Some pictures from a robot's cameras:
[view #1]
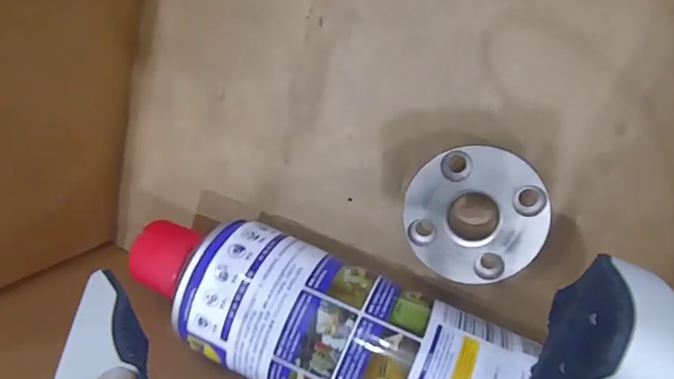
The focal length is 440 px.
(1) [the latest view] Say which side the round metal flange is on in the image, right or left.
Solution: right
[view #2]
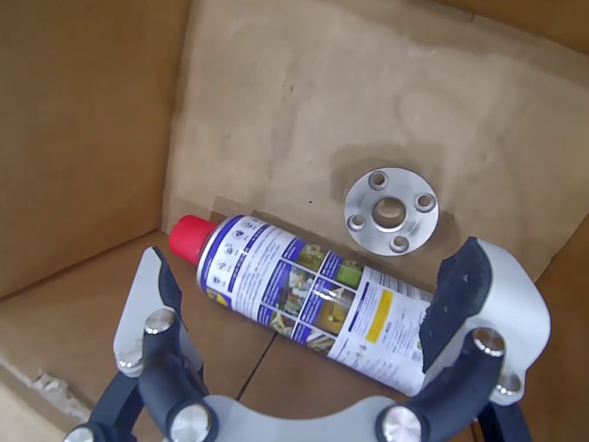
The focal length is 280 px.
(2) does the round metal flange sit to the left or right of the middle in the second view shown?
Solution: right
